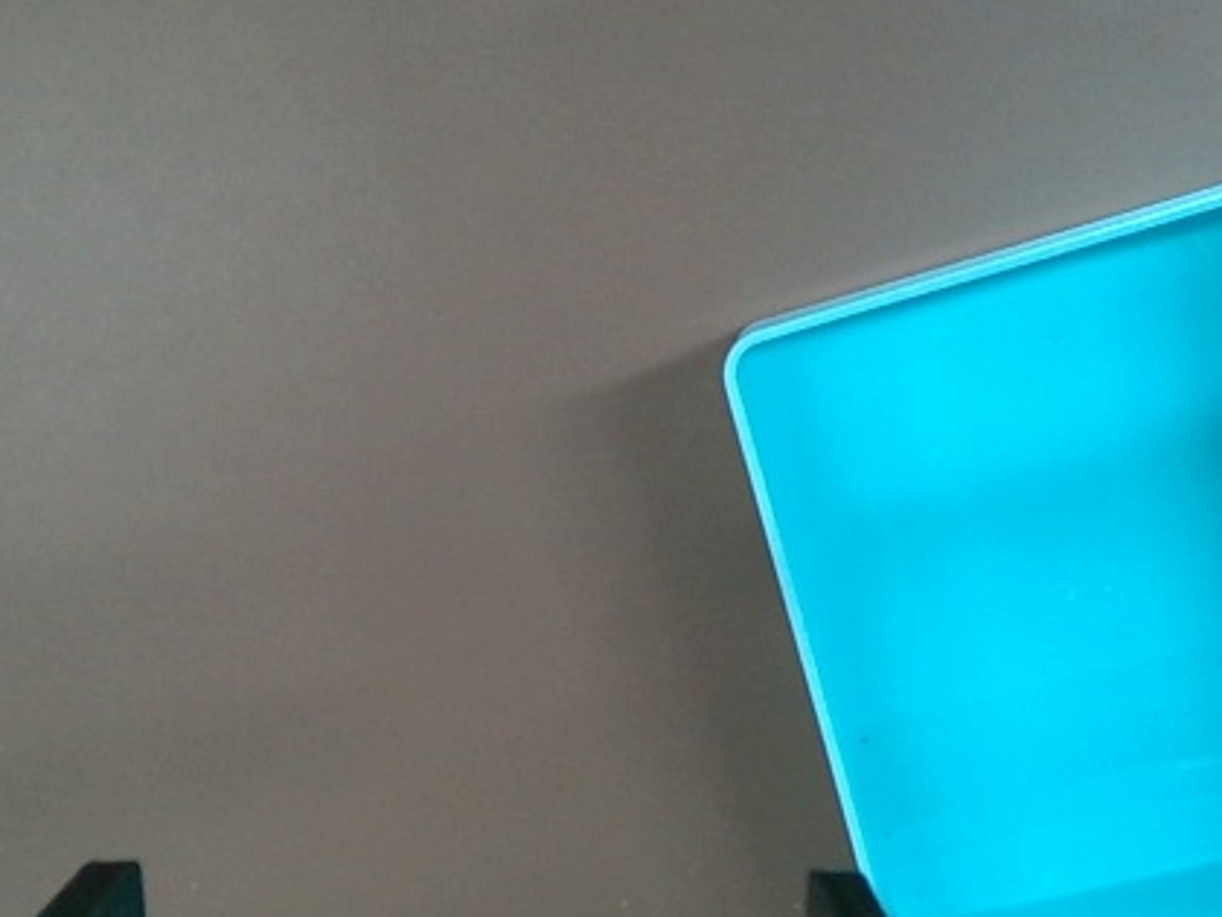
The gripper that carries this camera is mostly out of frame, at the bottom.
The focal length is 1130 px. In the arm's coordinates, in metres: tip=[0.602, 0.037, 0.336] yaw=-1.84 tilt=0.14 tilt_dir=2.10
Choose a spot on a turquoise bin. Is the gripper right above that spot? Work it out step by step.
Turquoise bin: pixel (1118, 493)
Going straight down, the gripper lands at: (601, 457)
Offset right in the picture ≈ 0.221 m
Offset up in the picture ≈ -0.016 m
Picture right, in the arm's axes = (cos(yaw), sin(yaw)) = (cos(-1.84), sin(-1.84)) = (-0.266, -0.964)
Picture up, in the arm's axes = (-sin(yaw), cos(yaw)) = (0.964, -0.266)
Move = offset right × picture right + offset up × picture up = 0.221 × (-0.266, -0.964) + (-0.016) × (0.964, -0.266) = (-0.074, -0.209) m
Goal = tip + move = (0.602, 0.037) + (-0.074, -0.209) = (0.528, -0.172) m
Distance to move = √((-0.074)² + (-0.209)²) = 0.222 m
Lined up (within 0.02 m)? 0.222 ≥ 0.02, so no
